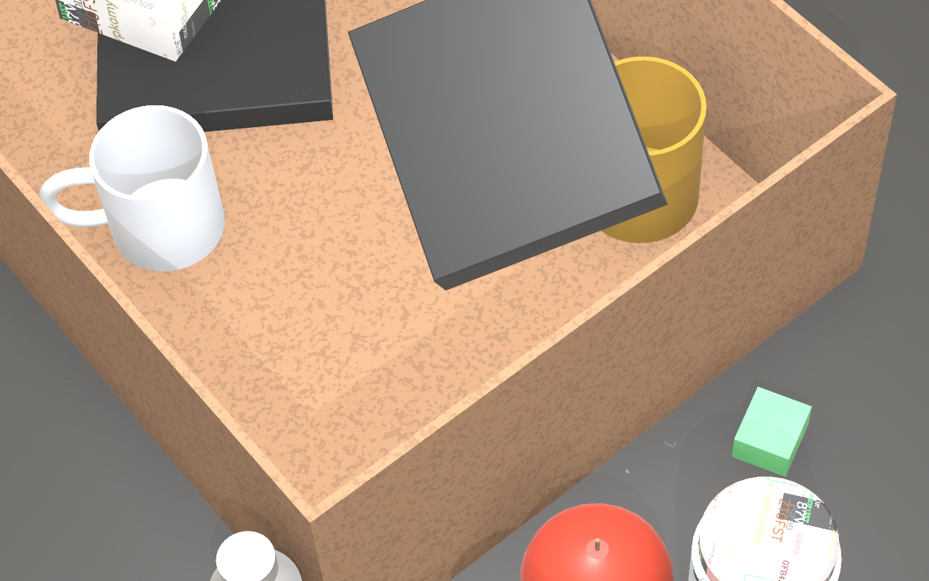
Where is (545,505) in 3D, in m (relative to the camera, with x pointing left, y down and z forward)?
(-0.046, 0.123, 1.206)

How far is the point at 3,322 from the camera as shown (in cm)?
129.4

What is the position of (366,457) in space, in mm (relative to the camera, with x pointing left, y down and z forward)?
(57, 97, 1228)

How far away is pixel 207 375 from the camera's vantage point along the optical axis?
126.3 centimetres

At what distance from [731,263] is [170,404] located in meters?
0.315

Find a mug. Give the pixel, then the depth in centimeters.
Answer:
[149,168], 132.6 centimeters

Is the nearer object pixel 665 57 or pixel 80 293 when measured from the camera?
pixel 80 293

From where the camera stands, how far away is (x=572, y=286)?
50.63 inches

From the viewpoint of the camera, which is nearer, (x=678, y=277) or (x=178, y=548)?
(x=678, y=277)

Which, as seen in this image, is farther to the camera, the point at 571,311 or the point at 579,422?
the point at 571,311

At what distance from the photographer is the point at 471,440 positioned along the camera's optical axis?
1.079 metres

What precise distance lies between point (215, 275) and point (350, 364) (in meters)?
0.108

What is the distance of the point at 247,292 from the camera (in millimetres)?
1294

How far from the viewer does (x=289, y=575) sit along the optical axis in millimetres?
1084

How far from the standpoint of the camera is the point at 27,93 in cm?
138.7

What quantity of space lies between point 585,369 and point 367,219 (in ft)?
0.836

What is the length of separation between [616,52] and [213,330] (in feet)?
1.066

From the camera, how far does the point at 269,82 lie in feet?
4.449
